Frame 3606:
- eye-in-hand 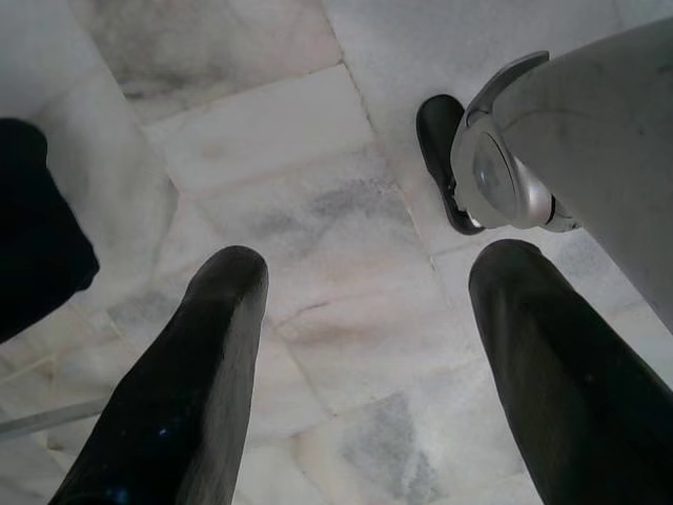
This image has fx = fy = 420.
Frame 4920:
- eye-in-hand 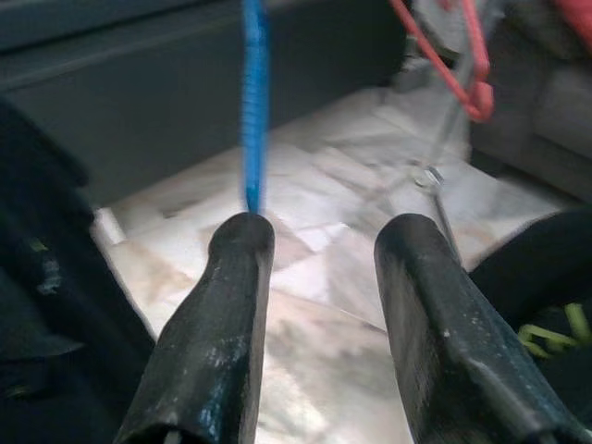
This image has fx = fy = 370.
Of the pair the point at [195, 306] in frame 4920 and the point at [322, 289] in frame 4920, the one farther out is the point at [322, 289] in frame 4920.
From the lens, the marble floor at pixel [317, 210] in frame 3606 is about 61.8 centimetres away.
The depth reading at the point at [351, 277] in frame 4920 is 93.9 centimetres.
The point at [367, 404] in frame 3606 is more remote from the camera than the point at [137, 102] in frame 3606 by 15.8 centimetres.
